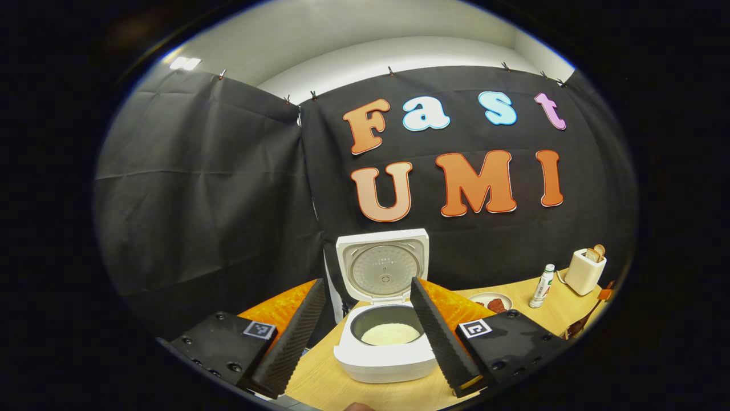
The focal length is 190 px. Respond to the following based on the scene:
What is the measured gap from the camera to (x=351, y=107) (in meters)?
0.935

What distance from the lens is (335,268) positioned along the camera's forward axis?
1.087m

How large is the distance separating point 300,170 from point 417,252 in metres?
0.850

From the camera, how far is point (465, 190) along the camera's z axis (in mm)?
698

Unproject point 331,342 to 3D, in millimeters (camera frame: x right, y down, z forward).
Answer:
(-108, 495, 440)

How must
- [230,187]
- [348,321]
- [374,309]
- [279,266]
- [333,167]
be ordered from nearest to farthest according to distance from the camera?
[348,321], [374,309], [230,187], [279,266], [333,167]

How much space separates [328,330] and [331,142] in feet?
4.743

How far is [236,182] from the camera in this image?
1.958 feet

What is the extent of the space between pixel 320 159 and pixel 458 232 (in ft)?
2.882

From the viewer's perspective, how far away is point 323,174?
104.5 cm

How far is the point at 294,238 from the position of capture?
0.884 metres

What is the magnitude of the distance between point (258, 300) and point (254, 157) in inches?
28.38

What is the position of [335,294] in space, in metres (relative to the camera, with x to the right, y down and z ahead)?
(-0.203, 0.670, 1.118)

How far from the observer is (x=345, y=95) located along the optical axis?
0.947 metres

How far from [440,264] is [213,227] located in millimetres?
970

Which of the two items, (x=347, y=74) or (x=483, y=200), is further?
(x=347, y=74)

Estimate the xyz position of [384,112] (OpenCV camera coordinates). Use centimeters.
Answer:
(10.7, -58.5, 84.6)

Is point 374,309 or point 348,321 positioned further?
point 374,309

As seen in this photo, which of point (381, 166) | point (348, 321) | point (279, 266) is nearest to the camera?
point (348, 321)

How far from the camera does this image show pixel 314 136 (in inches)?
40.78

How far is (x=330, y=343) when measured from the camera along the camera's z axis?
0.434 meters

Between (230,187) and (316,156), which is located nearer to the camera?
(230,187)

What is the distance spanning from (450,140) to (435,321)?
829mm
